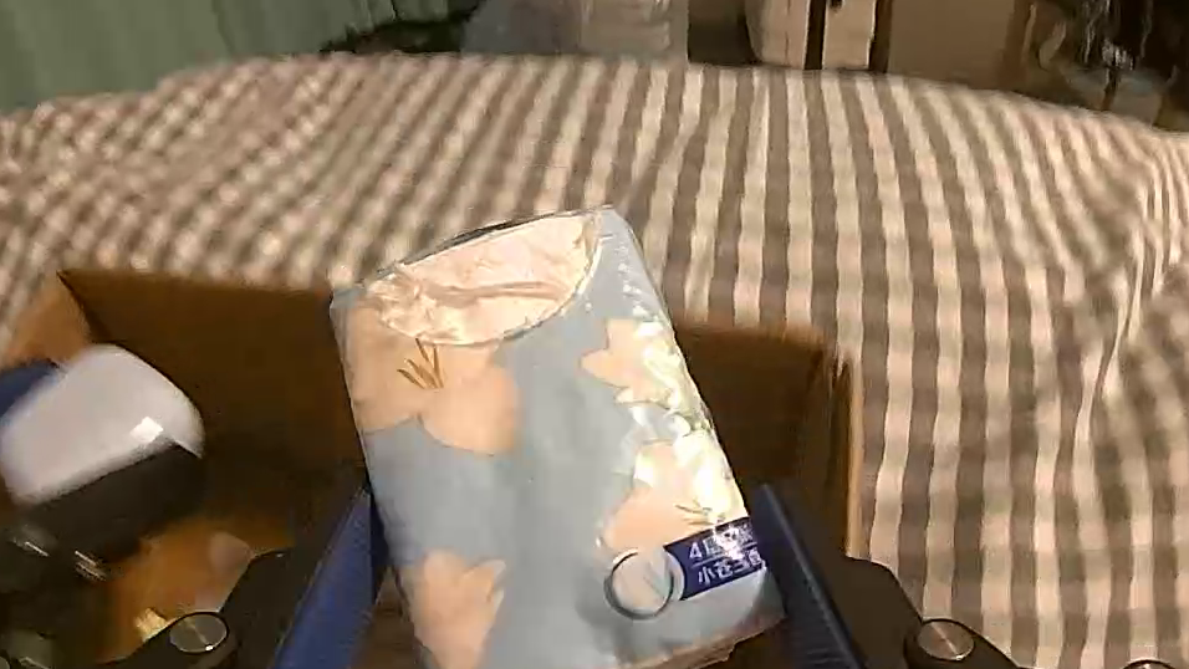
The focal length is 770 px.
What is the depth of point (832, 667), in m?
0.075
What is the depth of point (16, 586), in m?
0.092
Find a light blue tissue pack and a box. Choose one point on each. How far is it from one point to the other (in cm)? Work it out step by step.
Light blue tissue pack: at (570, 539), depth ≈ 9.9 cm
Box: at (251, 358), depth ≈ 19.7 cm
Gap across the image ≈ 8.9 cm
Depth gap = 19.7 - 9.9 = 9.8 cm
Distance = sqrt(gap across the image^2 + depth gap^2) = sqrt(8.9^2 + 9.8^2) = 13.2 cm
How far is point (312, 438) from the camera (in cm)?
22.6
